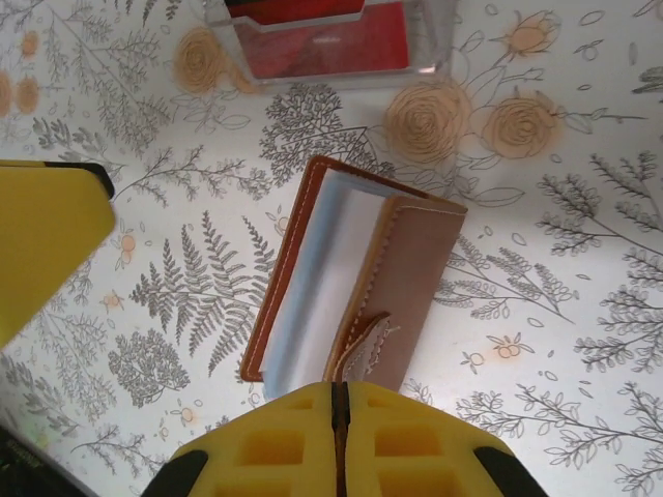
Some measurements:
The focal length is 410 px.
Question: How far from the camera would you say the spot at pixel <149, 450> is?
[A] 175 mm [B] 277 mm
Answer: B

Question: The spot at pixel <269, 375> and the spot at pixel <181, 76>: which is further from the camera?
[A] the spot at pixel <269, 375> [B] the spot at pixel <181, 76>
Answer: B

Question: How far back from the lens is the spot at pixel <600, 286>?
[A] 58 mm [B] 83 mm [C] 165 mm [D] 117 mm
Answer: C

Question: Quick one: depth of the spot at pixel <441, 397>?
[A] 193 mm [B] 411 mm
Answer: A

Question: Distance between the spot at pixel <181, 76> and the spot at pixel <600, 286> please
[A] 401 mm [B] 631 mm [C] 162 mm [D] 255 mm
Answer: D

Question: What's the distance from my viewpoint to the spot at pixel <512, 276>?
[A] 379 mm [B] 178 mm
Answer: B

